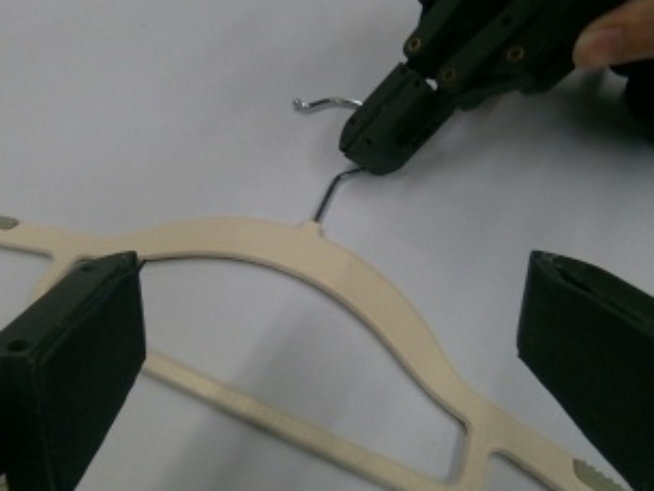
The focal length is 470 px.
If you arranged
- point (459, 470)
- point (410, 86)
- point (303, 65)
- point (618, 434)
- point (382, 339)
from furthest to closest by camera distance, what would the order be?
point (303, 65), point (410, 86), point (382, 339), point (459, 470), point (618, 434)

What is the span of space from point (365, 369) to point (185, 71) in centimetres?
17.2

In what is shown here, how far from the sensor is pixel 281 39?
25.2 centimetres

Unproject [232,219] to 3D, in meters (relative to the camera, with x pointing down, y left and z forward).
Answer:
(-0.010, 0.036, 0.174)

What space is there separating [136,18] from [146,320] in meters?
0.188

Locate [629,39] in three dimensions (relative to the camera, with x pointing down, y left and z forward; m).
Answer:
(-0.059, -0.086, 0.142)

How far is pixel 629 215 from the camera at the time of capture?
0.665 ft

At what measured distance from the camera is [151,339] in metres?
0.150

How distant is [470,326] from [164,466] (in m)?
0.109

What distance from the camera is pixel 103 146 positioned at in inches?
7.68

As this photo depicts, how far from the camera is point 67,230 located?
6.64 inches

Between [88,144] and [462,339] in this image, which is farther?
[88,144]

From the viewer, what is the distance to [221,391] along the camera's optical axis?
142mm

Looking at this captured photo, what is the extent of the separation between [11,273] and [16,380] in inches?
4.80

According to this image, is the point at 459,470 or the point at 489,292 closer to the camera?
the point at 459,470

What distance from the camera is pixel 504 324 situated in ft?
0.549

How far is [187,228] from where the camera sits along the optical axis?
0.554 ft

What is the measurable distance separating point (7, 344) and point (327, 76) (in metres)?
0.209

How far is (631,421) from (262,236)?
123 mm

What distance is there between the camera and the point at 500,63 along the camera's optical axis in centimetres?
16.1

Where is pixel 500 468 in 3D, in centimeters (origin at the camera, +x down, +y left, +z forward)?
(6.5, -5.0, 14.0)

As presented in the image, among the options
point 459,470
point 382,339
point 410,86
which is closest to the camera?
point 459,470
